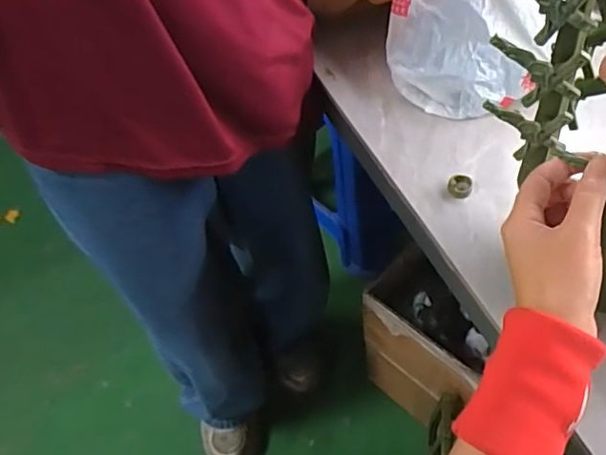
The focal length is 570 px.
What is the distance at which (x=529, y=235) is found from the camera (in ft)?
1.13

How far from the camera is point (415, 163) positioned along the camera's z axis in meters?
0.57

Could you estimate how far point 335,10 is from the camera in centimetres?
68.4

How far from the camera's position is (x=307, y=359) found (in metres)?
1.19

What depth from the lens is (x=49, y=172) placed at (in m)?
0.62

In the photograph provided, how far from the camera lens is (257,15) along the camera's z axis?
57.1cm

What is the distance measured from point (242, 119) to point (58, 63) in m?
0.17

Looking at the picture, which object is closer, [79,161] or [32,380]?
[79,161]

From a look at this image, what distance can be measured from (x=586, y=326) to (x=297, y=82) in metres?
0.43

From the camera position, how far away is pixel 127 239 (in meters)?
0.67

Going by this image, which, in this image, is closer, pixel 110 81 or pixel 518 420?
pixel 518 420

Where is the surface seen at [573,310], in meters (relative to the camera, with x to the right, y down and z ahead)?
(0.162, 0.050, 0.311)

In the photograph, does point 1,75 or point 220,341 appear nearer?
point 1,75

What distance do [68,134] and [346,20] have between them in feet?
1.10

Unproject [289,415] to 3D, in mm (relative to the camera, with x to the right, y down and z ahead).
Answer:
(-18, 383, 1155)

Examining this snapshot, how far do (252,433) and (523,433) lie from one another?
89.3cm

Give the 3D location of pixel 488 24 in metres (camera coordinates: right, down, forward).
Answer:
(0.190, -0.205, 0.558)

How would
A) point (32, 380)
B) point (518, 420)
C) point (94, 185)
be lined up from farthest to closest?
point (32, 380)
point (94, 185)
point (518, 420)

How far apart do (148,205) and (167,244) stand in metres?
0.06

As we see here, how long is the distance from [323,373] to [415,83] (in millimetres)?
759

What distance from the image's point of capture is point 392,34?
633 millimetres

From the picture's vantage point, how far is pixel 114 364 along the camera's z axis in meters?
1.25

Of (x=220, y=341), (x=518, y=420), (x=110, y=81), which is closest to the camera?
(x=518, y=420)
